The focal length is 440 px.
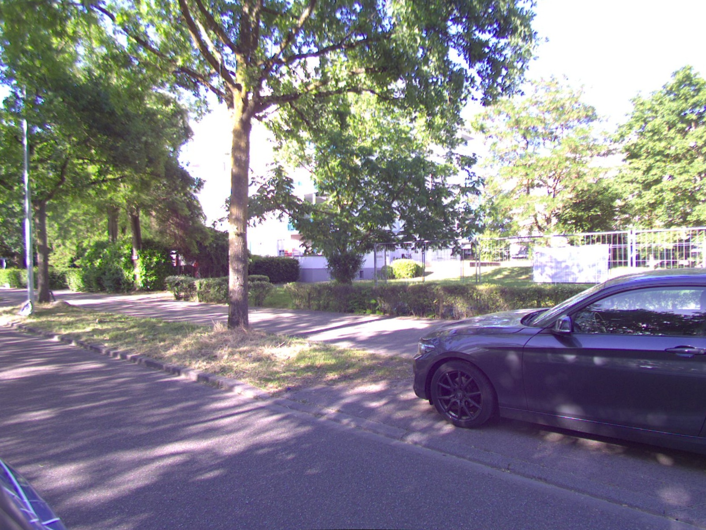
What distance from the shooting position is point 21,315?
14791 millimetres

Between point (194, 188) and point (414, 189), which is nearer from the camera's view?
point (414, 189)

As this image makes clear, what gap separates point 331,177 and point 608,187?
50.8 feet

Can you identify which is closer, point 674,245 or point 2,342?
point 2,342

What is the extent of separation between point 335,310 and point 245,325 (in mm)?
5701

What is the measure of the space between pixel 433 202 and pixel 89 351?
11.0m

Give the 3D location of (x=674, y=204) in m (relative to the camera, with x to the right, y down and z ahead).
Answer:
(14.79, -2.68, 19.85)

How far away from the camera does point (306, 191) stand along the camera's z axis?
105 ft

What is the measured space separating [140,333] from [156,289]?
15.0 metres

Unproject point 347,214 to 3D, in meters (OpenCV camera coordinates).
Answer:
(-0.19, -1.73, 15.59)

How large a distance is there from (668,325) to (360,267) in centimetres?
1293

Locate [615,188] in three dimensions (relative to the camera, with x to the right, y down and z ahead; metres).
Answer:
(13.88, -3.93, 22.88)

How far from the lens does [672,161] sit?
21464 mm

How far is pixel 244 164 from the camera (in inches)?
334

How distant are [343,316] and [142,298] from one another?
45.8 feet

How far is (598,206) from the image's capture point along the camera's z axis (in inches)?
973

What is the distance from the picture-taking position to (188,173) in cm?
2035

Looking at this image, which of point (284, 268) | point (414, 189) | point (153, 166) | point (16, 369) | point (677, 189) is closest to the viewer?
point (16, 369)

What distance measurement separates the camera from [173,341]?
351 inches

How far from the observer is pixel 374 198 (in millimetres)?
18201

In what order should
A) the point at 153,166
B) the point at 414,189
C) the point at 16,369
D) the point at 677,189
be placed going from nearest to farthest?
the point at 16,369
the point at 414,189
the point at 153,166
the point at 677,189

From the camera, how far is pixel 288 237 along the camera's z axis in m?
34.3
